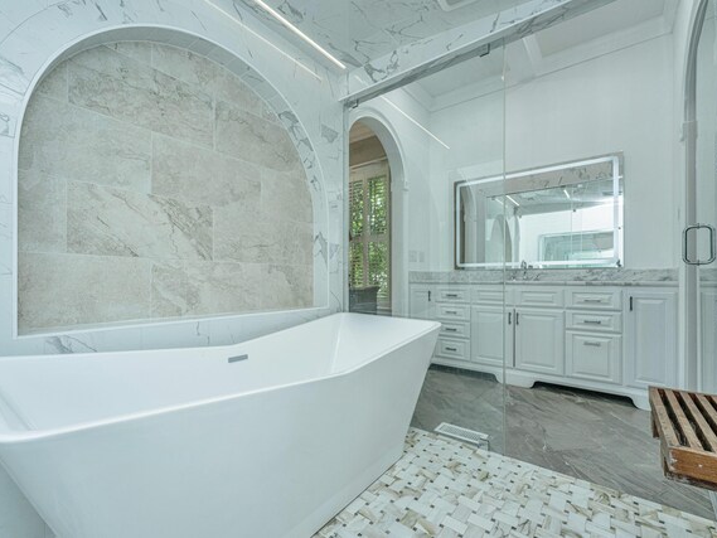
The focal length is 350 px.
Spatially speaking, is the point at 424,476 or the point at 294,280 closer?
the point at 424,476

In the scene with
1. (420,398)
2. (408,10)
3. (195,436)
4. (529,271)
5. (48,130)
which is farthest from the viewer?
(529,271)

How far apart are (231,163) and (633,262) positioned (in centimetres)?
309

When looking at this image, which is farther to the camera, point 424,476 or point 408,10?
point 408,10

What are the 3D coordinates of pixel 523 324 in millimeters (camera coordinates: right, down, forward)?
(1415, 474, 2980)

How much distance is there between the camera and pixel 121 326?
4.95 feet

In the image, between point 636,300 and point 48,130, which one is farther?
point 636,300

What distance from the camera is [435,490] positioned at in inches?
63.7

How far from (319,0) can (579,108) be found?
239cm

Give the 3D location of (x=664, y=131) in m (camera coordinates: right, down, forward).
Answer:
(2.35, -1.05, 2.66)

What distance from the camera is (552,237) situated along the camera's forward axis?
3.13m

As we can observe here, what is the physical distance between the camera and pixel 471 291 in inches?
92.3

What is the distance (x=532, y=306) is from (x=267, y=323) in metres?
2.18

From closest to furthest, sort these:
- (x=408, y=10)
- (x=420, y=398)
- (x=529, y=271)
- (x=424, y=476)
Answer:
(x=424, y=476) → (x=408, y=10) → (x=420, y=398) → (x=529, y=271)

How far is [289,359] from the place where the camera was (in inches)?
78.7

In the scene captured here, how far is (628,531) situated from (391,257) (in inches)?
75.5

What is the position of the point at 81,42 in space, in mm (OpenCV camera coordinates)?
(-1149, -941, 1453)

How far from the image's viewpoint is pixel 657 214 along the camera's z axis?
8.81ft

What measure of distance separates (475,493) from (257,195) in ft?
6.58

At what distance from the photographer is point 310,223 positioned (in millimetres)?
2576

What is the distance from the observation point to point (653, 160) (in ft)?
8.89

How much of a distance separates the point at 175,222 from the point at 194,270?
0.27 m

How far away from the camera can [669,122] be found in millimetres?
2633
